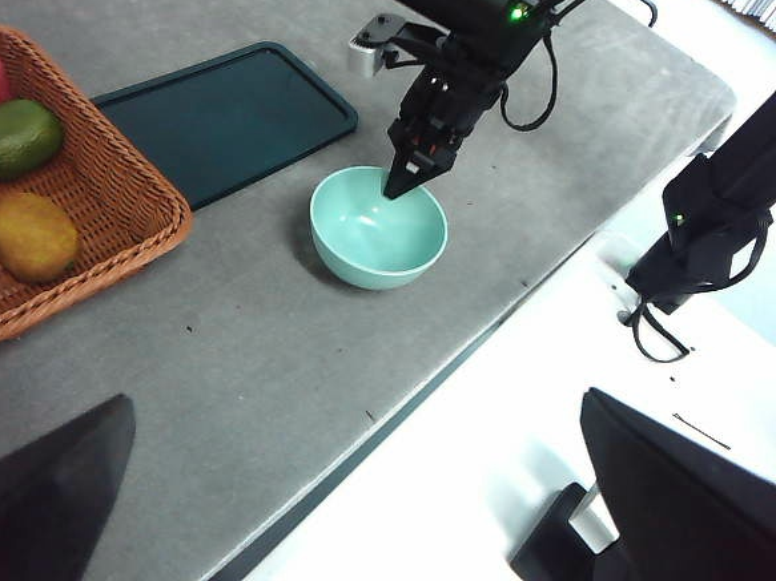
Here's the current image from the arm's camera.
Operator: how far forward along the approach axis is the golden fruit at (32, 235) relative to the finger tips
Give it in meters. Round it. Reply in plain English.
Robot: In the gripper's forward direction, the gap from the tips to the golden fruit at (32, 235) measures 0.31 meters.
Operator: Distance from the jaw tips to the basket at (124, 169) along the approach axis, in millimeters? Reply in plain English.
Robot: The fingertips would draw even with the basket at (124, 169) after a forward move of 377 millimeters.
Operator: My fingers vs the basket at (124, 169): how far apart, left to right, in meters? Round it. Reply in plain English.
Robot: Seen from the wrist camera, the basket at (124, 169) is offset from the fingertips by 0.19 meters to the left.
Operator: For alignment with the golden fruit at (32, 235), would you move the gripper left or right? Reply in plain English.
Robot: Relative to the end effector, the golden fruit at (32, 235) falls on the left.
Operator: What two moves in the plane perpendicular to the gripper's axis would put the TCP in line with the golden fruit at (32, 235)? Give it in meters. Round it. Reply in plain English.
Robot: Aligning the claw with the golden fruit at (32, 235) in gripper coordinates takes 0.23 meters to the left and 0.06 meters down.
